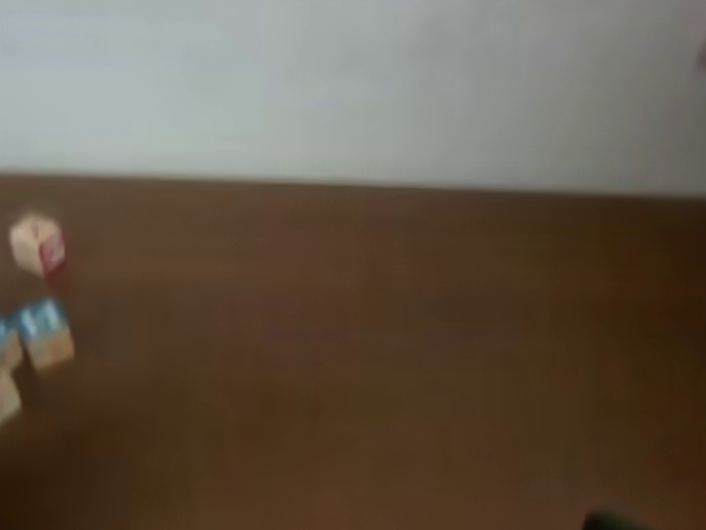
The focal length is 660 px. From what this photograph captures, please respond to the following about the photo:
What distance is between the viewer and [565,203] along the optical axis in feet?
2.237

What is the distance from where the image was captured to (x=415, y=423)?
0.450m

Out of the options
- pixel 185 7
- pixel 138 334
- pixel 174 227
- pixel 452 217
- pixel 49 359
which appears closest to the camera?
pixel 49 359

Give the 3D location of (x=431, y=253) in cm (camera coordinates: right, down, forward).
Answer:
(6.7, -0.9, 59.6)

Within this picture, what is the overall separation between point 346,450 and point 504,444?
0.106 m

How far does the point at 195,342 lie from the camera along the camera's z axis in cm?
48.1

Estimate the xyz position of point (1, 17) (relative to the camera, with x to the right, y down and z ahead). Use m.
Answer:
(-0.298, -0.212, 0.529)

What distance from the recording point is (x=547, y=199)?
0.682 m

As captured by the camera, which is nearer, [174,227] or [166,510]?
[166,510]

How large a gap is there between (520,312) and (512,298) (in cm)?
1.7

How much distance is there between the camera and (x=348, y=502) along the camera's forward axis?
1.304 feet

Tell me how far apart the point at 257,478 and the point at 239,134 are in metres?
0.343

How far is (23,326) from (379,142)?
0.366 m

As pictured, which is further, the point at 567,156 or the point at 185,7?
the point at 567,156

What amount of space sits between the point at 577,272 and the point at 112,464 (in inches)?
16.39

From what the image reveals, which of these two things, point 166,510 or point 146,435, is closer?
point 166,510

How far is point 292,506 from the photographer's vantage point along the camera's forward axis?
0.389 meters

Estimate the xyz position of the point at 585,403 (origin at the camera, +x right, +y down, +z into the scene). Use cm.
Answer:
(16.1, 9.8, 48.4)

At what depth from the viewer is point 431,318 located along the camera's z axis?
532 mm

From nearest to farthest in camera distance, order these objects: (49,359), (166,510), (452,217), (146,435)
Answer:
(166,510), (146,435), (49,359), (452,217)

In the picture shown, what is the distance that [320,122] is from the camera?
62.2 centimetres

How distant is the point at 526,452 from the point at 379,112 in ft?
1.080

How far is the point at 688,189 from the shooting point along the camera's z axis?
705 millimetres
